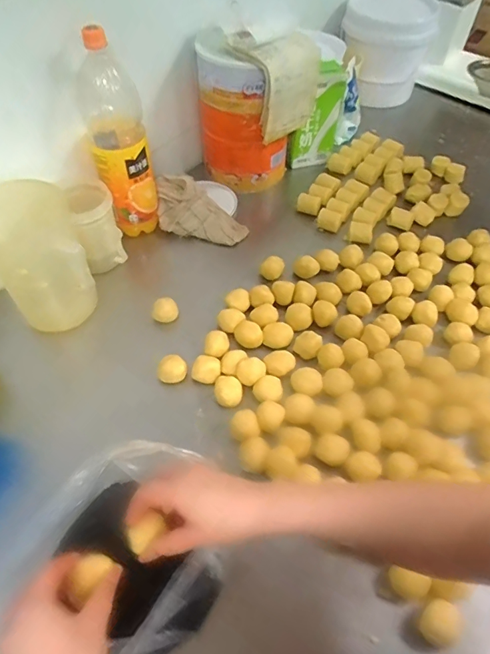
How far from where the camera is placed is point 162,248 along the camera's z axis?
0.85 metres

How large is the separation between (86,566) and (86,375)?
0.46 metres

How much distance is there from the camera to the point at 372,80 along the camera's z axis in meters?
1.11

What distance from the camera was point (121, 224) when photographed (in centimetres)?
80.5

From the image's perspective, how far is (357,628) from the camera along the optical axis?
0.50 meters

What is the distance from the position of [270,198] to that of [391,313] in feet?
1.18

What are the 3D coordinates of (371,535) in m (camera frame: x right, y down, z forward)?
(0.105, 0.173, 0.374)

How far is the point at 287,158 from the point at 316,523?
0.78 meters

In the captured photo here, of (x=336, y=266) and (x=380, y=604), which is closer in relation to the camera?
(x=380, y=604)

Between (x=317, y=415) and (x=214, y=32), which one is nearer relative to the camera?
(x=317, y=415)

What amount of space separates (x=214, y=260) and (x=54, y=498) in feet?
1.55

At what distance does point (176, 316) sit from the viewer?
72.8 centimetres

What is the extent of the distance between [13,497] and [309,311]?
51.2cm

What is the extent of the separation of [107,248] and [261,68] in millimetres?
383

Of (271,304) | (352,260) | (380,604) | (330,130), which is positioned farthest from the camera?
(330,130)

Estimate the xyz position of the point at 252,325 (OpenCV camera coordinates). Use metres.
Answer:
(0.012, -0.003, 0.702)

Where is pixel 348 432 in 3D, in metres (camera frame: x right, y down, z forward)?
(0.144, 0.147, 0.626)

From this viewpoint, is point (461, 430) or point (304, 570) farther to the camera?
point (461, 430)

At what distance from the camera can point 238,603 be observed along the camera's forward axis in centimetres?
51.7

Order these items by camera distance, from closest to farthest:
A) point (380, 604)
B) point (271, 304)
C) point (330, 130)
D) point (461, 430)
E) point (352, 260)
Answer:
1. point (380, 604)
2. point (461, 430)
3. point (271, 304)
4. point (352, 260)
5. point (330, 130)

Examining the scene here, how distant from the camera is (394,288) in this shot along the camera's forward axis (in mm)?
750

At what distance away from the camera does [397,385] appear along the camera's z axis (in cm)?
64.2

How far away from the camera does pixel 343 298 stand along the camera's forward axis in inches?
28.72
